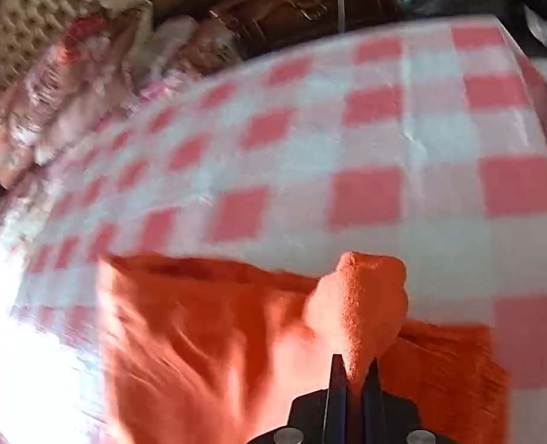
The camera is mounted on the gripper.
**Based on this photo, what's the distance between point <452, 408> and point <237, 206> (centimeters)? Number only.**
24.9

**Quick one: depth of point <452, 408> (centimeters)? Number only.**
14.2

**Estimate depth: point <204, 196>. Report lengths in centimeters. Number only.**
37.6

**Which is closer: point <509, 234>, point <237, 206>?**
point <509, 234>

**Note to self: check how much farther point <198, 130> is from the camera than point <526, 327>. Report lengths in centimeters. Number only.**
31.2

**How far back from the lens is point <204, 383> (centimeters)? Number only.**
22.0

